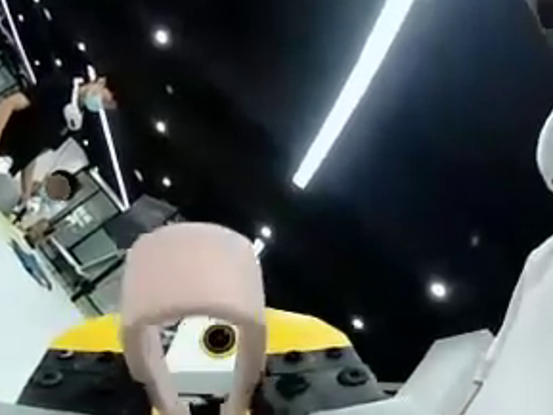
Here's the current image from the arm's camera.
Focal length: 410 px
Pick the nearer of the point at (276, 50) and the point at (20, 335). Answer: the point at (20, 335)
I need to know which is nearer the camera, the point at (462, 270) or the point at (442, 163). Answer: the point at (442, 163)
I'm checking: the point at (159, 10) further than 5.1 ft from the camera? Return a boolean. Answer: true
distance camera the point at (146, 167)
Give it in feet. Answer: ~16.9 ft
Range to the point at (439, 262), in feet? Answer: ~10.5 ft
Let me check the distance from the point at (439, 262) to the point at (442, 163). Give it in feet. Answer: ~3.3 ft
What is the direct line distance between the point at (146, 167) and the point at (20, 335), in feet? Answer: ~15.4 ft
